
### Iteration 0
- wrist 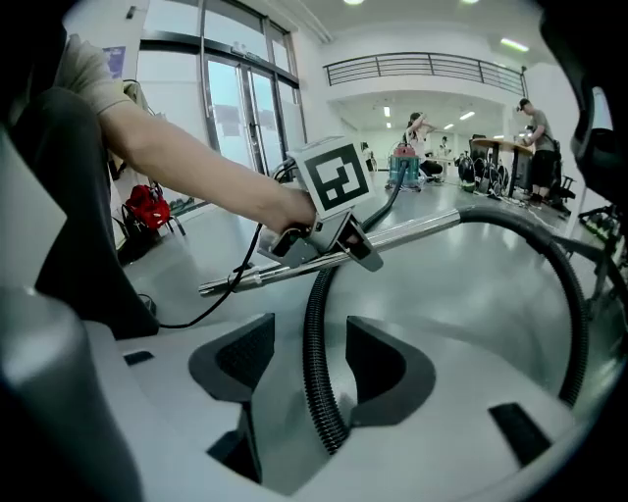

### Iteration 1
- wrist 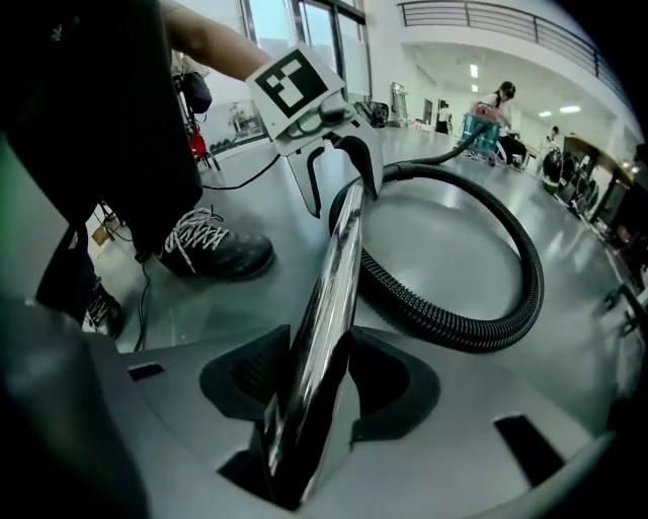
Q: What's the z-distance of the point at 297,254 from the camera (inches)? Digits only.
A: 10.2
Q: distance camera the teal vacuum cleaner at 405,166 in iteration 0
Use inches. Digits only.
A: 42.0
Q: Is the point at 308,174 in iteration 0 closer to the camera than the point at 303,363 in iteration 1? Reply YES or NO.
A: NO.
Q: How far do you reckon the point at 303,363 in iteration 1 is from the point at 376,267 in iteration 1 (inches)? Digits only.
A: 5.9
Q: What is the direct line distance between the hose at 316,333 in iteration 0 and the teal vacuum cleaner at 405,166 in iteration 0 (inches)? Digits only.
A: 56.9
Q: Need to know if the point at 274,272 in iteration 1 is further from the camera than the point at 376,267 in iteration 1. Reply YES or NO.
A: YES.
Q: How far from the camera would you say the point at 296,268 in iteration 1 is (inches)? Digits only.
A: 9.3
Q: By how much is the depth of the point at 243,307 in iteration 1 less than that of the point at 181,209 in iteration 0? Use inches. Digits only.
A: 55.2
